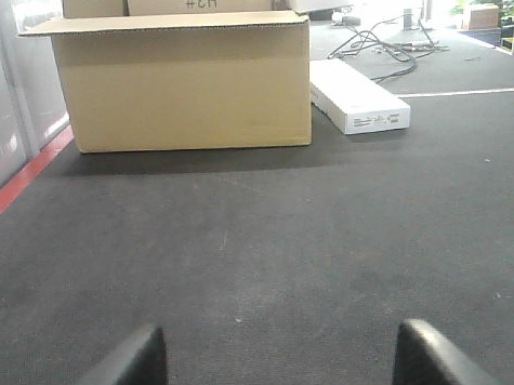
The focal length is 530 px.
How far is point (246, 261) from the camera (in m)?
0.66
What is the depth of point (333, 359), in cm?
49.2
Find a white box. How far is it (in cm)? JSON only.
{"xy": [358, 106], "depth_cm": 111.3}
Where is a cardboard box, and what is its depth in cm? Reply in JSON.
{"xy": [216, 80], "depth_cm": 97.4}
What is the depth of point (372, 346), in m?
0.51
